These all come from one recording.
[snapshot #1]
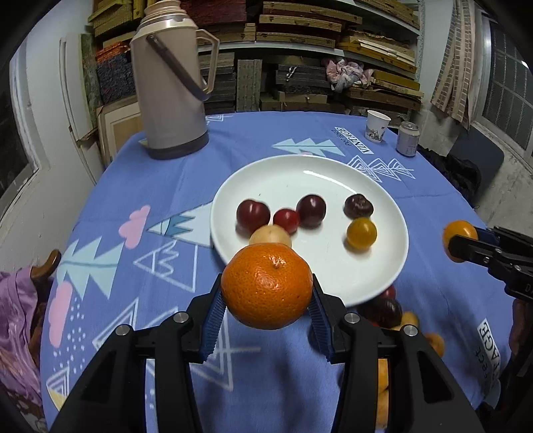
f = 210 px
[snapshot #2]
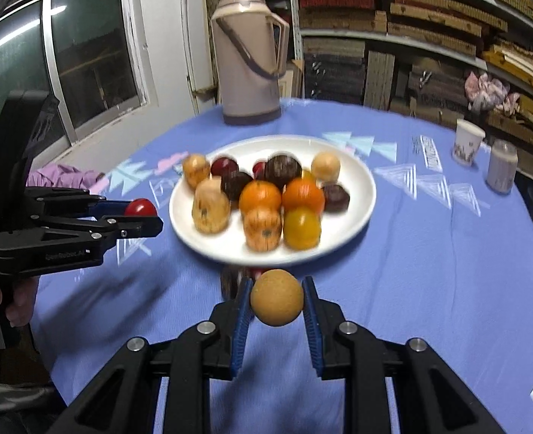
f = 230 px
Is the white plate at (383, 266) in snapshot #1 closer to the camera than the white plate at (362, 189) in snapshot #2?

Yes.

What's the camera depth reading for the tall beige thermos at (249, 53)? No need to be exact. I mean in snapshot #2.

42 centimetres.

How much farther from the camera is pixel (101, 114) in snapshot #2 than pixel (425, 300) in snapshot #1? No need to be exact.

84 centimetres.

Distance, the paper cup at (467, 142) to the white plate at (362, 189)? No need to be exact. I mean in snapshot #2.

32 centimetres.

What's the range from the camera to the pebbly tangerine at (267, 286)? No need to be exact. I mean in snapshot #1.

9 centimetres.

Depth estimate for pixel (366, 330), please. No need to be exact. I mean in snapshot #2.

7 centimetres.

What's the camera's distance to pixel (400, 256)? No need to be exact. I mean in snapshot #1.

20 centimetres.

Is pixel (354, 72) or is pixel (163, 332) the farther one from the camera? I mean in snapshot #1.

Pixel (354, 72).

